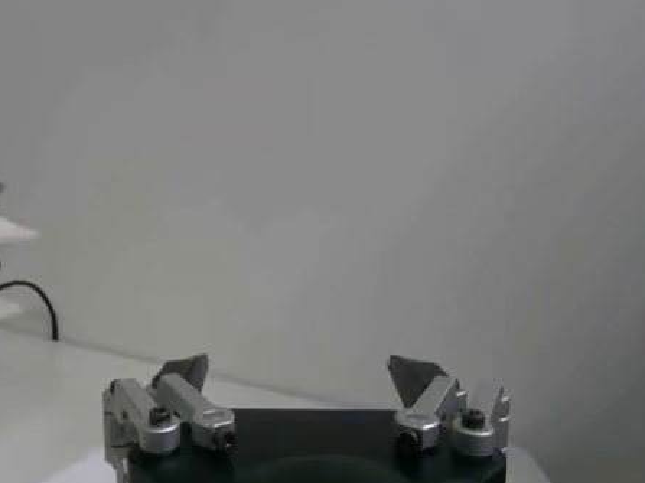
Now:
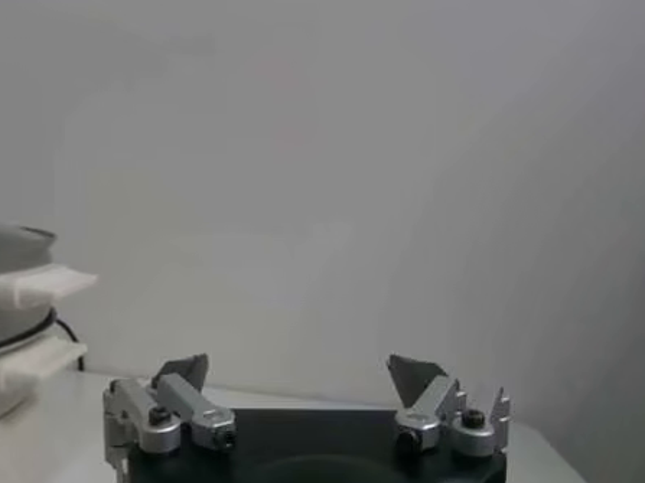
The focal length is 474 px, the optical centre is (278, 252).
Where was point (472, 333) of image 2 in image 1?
[470, 339]
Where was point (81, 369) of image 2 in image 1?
[55, 340]
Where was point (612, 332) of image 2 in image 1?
[633, 352]
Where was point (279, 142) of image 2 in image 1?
[274, 113]
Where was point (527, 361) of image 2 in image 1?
[530, 375]
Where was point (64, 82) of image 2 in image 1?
[60, 41]
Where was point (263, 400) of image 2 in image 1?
[235, 389]
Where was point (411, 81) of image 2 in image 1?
[423, 53]
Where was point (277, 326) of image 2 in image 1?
[258, 312]
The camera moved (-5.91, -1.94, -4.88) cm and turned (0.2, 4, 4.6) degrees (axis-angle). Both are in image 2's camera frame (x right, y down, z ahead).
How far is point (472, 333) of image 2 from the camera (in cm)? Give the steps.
Same point in image 1: (470, 339)
Lens distortion: small
Corrected for the turn = (470, 339) rotated by (-0.2, -4, -4.6) degrees = (439, 324)
Parallax in x = 439 − 472 = -33 px
Pixels from centre = 439 − 278 = 161 px
Depth = (focal length × move right − pixels from centre × move ahead) ÷ parallax = (474 × (-5.91) − 161 × (-4.88)) ÷ (-33) = (-2801.34 − (-785.68)) ÷ (-33) = -2015.66 ÷ (-33) = 61.1 cm
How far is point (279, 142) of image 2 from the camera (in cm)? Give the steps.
Same point in image 1: (274, 113)
Lens distortion: small
Corrected for the turn = (274, 113) rotated by (-0.2, -4, -4.6) degrees = (230, 116)
Parallax in x = 230 − 279 = -49 px
Pixels from centre = 230 − 278 = -48 px
Depth = (focal length × move right − pixels from centre × move ahead) ÷ parallax = (474 × (-5.91) − (-48) × (-4.88)) ÷ (-49) = (-2801.34 − 234.24) ÷ (-49) = -3035.58 ÷ (-49) = 62.0 cm
